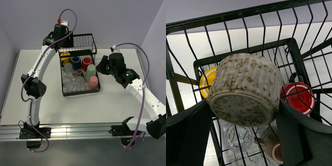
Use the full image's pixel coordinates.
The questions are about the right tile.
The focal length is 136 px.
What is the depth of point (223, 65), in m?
0.120
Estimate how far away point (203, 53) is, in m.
0.402
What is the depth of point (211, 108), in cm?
12.3
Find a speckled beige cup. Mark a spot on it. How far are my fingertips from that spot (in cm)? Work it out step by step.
Where the fingertips would meet: at (244, 100), depth ≈ 14.9 cm
Speckled beige cup: at (245, 90), depth ≈ 9.8 cm
Ahead = object depth - fingertip depth = 9.8 - 14.9 = -5.1 cm
Right of the fingertips ≈ 0.3 cm
Down from the fingertips ≈ -1.3 cm
Distance = sqrt(ahead^2 + right^2 + down^2) = sqrt((-5.1)^2 + 0.3^2 + (-1.3)^2) = 5.3 cm
